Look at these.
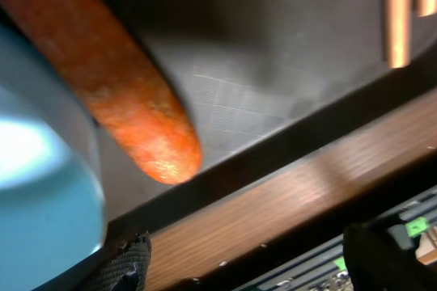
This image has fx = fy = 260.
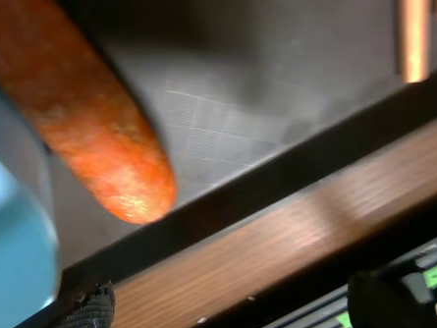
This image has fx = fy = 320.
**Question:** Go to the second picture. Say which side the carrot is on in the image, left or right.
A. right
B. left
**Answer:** B. left

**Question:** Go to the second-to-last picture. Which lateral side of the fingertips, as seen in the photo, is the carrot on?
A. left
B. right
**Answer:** A. left

